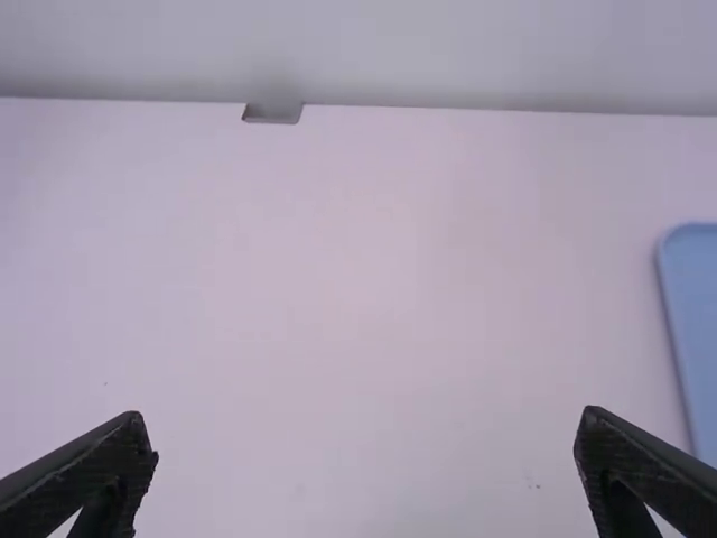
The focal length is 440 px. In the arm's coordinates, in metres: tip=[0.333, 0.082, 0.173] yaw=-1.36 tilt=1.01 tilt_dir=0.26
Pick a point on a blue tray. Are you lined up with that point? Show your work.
Blue tray: pixel (701, 337)
Spot straight below the gripper: (395, 508)
Offset right in the image ≈ 0.221 m
Offset up in the image ≈ 0.102 m
Image right, in the arm's axes = (cos(yaw), sin(yaw)) = (cos(-1.36), sin(-1.36)) = (0.209, -0.978)
Image up, in the arm's axes = (-sin(yaw), cos(yaw)) = (0.978, 0.209)
Move = offset right * image right + offset up * image up = 0.221 * (0.209, -0.978) + 0.102 * (0.978, 0.209) = (0.146, -0.195) m
Goal = tip + move = (0.333, 0.082) + (0.146, -0.195) = (0.479, -0.113) m
Distance to move = sqrt(0.146^2 + (-0.195)^2) = 0.244 m
Lined up (within 0.02 m)? 0.244 >= 0.02, so no
